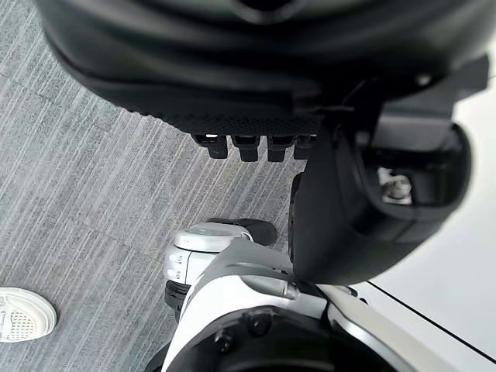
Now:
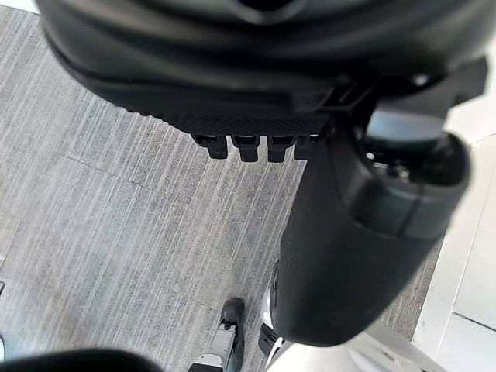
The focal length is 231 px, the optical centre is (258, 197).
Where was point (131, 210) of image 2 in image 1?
[38, 128]
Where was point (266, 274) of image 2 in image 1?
[187, 217]
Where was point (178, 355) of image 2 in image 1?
[85, 286]
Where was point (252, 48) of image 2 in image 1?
on the gripper
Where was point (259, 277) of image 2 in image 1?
[179, 220]
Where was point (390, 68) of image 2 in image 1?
on the gripper
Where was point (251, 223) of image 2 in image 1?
[178, 164]
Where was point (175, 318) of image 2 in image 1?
[84, 250]
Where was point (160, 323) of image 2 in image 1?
[67, 254]
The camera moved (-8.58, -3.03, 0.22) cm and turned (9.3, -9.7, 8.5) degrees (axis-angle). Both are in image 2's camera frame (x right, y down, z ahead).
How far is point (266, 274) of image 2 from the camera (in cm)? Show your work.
Same point in image 1: (187, 217)
Lens distortion: small
With the camera's turn undone = (187, 217) rotated by (-9.3, 9.7, -8.5) degrees = (233, 262)
Shift in x = 233 - 266 = -33 px
Pixels from centre = 233 - 258 = -25 px
Depth = (focal length * move right - pixels from centre * move ahead) / shift = (231 * (-8.58) - (-25) * 0.22) / (-33) = (-1981.98 - (-5.5)) / (-33) = -1976.48 / (-33) = 59.9 cm
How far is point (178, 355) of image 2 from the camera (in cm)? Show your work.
Same point in image 1: (85, 286)
Lens distortion: small
With the camera's turn undone = (85, 286) rotated by (-9.3, 9.7, -8.5) degrees = (145, 342)
Shift in x = 145 - 178 = -33 px
Pixels from centre = 145 - 258 = -113 px
Depth = (focal length * move right - pixels from centre * move ahead) / shift = (231 * (-8.58) - (-113) * 0.22) / (-33) = (-1981.98 - (-24.86)) / (-33) = -1957.12 / (-33) = 59.3 cm
